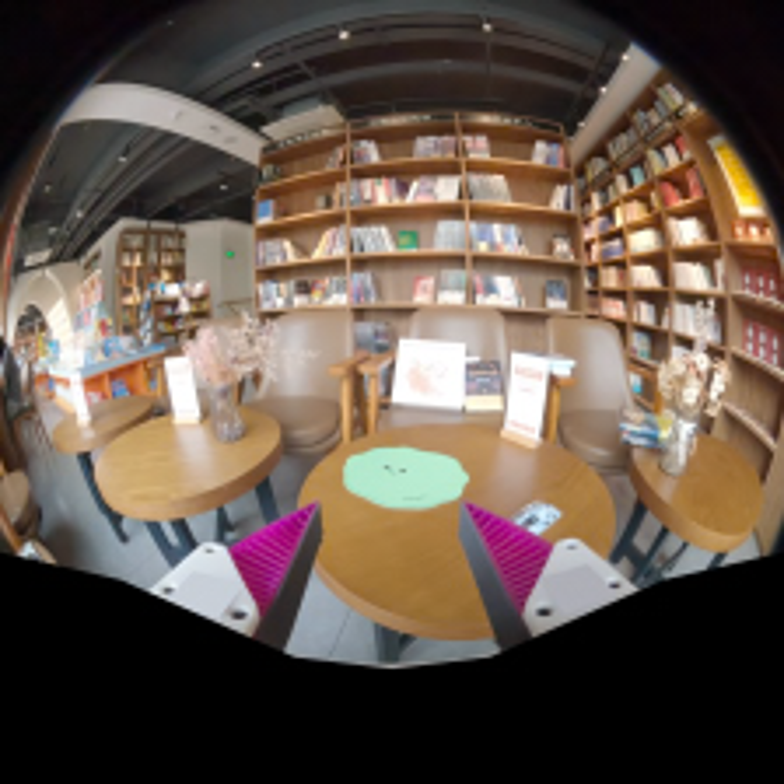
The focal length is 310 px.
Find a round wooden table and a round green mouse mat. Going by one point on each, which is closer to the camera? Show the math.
Round wooden table: pixel (414, 561), depth ≈ 38.1 cm
Round green mouse mat: pixel (404, 477), depth ≈ 59.2 cm
Compare the depths: 38.1 < 59.2
Closer: round wooden table
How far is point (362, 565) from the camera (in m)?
0.375
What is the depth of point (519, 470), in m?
0.595
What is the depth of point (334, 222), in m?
2.249
